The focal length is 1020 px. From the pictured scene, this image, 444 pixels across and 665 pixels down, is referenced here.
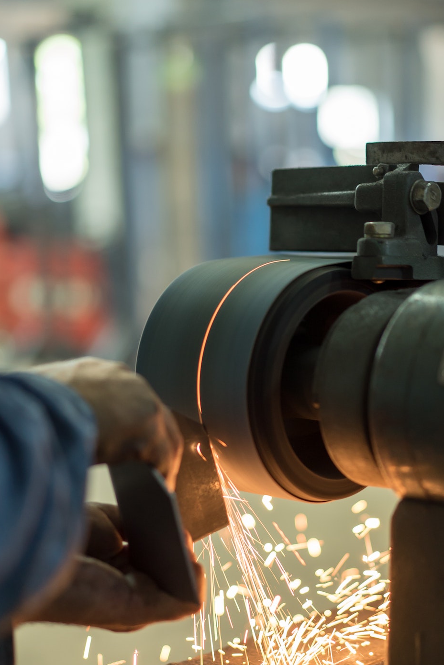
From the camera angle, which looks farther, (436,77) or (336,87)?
(436,77)

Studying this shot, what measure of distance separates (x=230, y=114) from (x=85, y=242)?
1.16 meters

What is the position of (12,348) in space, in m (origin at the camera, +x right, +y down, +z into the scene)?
(-1.37, 0.11, 6.74)

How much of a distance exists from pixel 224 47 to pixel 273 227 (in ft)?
15.5

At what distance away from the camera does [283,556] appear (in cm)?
271

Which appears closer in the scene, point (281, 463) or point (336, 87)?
point (281, 463)

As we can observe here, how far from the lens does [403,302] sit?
2.90ft

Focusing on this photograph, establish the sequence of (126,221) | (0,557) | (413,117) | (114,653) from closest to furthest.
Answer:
(0,557), (114,653), (126,221), (413,117)

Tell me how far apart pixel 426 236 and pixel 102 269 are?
5.24 meters

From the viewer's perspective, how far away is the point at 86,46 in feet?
18.8

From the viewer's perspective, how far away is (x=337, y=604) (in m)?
1.34

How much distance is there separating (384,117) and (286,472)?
6216 millimetres

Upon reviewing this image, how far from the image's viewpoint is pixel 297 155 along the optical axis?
6.43 metres

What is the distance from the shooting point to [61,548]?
25.8 inches

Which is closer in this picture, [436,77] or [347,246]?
[347,246]

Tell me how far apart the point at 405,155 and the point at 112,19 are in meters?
4.91

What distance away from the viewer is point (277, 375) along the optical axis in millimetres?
951

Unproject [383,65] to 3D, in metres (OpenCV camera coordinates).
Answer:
(1.12, -1.84, 7.11)

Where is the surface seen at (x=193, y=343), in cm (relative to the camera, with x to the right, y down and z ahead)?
(-3, 1, 102)

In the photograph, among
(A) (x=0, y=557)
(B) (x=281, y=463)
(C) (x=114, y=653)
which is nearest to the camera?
(A) (x=0, y=557)

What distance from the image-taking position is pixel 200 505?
1040 mm

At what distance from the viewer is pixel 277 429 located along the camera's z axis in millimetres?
959

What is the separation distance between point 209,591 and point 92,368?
230 cm
